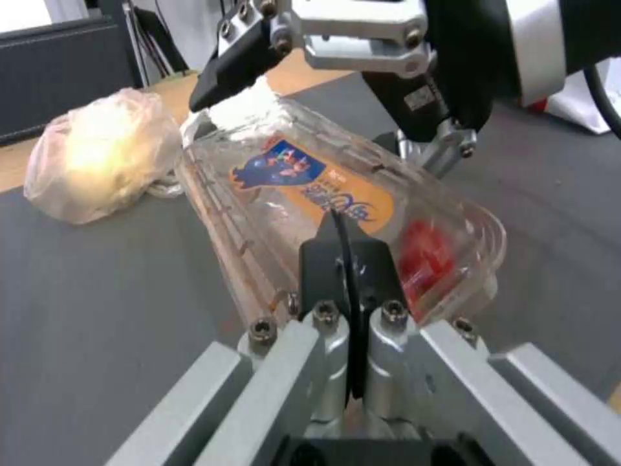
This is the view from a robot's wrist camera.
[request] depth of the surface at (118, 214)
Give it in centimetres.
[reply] Looking through the camera, the surface at (118, 214) is about 25.8cm away.
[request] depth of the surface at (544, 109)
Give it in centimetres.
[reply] Looking through the camera, the surface at (544, 109) is about 30.1cm away.
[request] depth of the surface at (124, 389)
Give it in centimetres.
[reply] Looking through the camera, the surface at (124, 389) is about 14.9cm away.
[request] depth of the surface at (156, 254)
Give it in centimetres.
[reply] Looking through the camera, the surface at (156, 254) is about 21.7cm away.
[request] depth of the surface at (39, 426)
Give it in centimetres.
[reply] Looking through the camera, the surface at (39, 426) is about 14.1cm away.
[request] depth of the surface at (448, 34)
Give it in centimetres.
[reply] Looking through the camera, the surface at (448, 34) is about 11.3cm away.
